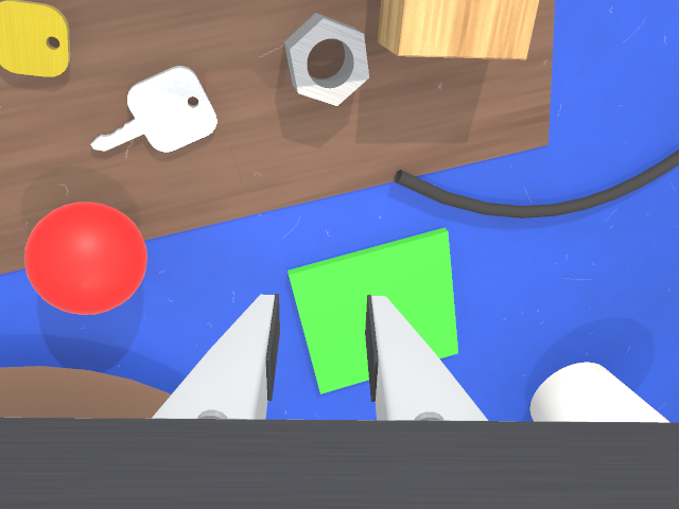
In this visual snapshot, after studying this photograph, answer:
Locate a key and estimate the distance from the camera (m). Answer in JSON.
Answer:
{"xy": [164, 112], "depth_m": 0.203}

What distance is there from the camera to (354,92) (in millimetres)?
218

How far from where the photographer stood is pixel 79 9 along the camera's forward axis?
0.607 feet

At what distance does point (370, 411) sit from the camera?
1.005 ft

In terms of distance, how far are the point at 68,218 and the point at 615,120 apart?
8.73 inches

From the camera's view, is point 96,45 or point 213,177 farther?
point 213,177

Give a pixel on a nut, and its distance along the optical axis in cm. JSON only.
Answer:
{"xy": [348, 70], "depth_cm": 20.5}

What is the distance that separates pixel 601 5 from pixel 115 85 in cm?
18.3

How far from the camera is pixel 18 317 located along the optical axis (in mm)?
234

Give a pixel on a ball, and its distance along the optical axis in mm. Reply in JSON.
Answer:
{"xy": [85, 258], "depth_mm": 187}

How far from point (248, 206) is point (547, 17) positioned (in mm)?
136

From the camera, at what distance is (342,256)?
254 millimetres

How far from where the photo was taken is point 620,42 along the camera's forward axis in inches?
9.20

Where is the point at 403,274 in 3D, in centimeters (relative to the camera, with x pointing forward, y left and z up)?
(26.2, -2.9, -0.9)

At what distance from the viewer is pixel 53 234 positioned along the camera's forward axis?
188 mm

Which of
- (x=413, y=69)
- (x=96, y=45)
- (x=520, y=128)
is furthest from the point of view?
(x=520, y=128)

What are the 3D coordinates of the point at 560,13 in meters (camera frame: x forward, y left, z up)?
(0.222, -0.084, 0.092)

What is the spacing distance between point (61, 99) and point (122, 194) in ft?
0.128

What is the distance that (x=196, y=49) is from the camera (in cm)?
19.9

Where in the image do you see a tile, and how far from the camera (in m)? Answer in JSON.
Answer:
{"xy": [375, 273], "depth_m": 0.258}

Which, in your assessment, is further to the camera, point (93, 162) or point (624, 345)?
point (624, 345)
